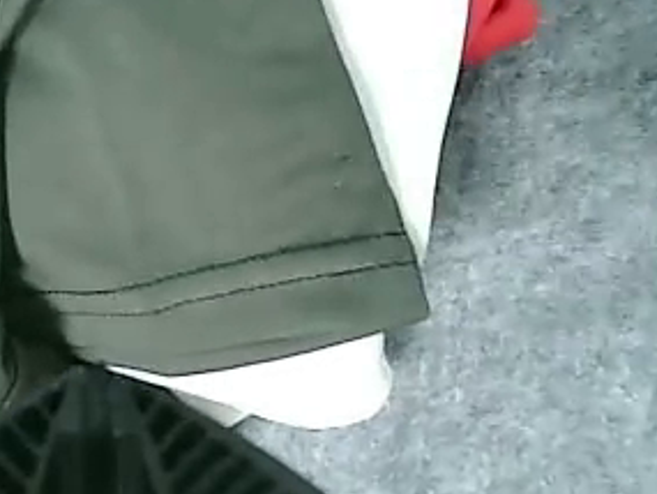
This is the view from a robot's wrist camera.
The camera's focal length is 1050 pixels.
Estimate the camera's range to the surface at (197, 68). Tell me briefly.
18 centimeters or so.
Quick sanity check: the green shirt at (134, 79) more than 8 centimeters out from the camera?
yes
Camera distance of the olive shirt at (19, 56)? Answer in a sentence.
I'd say 18 centimeters.
